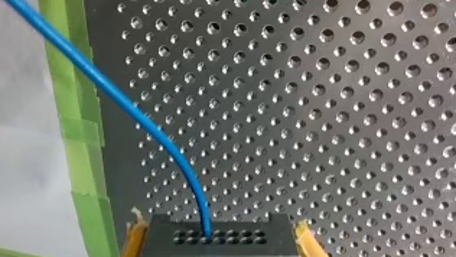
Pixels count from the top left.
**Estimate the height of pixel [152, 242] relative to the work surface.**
approx. 225 mm

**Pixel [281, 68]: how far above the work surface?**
approx. 0 mm

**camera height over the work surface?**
approx. 306 mm

